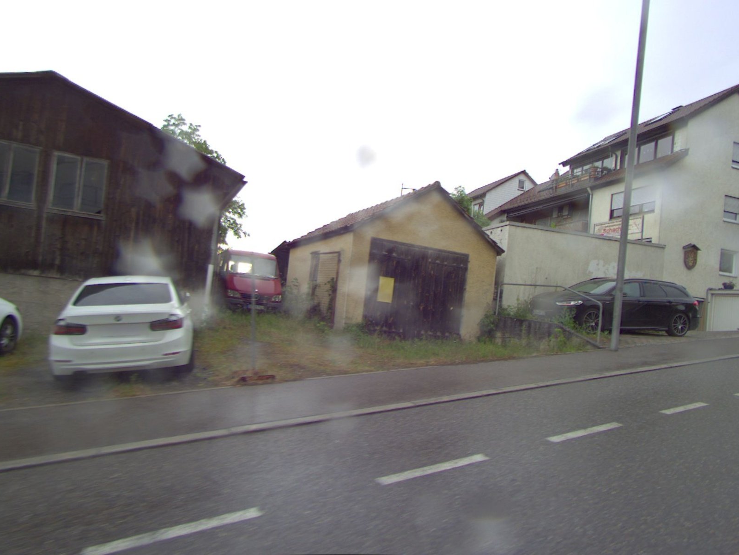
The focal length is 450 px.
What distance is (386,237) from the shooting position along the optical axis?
11978 millimetres

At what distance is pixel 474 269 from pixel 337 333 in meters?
4.59

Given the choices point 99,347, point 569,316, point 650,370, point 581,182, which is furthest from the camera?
point 581,182

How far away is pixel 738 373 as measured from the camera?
7.97m

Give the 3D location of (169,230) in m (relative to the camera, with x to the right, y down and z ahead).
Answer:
(-4.60, -1.04, 10.20)

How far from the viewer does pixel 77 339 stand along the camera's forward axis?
17.7 feet

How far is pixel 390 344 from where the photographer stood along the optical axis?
10.6 meters

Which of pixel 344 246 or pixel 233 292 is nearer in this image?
pixel 344 246

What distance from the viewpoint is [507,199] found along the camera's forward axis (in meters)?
36.4

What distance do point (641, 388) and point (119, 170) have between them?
1057 cm

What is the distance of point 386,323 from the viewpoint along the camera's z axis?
11918mm

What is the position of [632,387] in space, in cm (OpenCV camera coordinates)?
(372, 150, 664)

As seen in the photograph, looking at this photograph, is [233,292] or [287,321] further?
[233,292]

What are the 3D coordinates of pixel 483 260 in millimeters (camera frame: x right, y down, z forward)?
(3261, -468, 13288)

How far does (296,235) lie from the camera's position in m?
16.5

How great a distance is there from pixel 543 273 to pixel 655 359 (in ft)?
17.8

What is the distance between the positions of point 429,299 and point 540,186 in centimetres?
2504

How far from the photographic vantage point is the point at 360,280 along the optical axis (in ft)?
38.3

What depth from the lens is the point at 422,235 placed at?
12.4m

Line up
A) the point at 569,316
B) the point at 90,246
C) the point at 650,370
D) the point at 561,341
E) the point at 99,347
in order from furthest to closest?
the point at 569,316
the point at 561,341
the point at 90,246
the point at 650,370
the point at 99,347

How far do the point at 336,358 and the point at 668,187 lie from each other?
72.8 feet

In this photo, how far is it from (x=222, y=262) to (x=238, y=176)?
435 centimetres

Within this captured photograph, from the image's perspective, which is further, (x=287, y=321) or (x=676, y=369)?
(x=287, y=321)
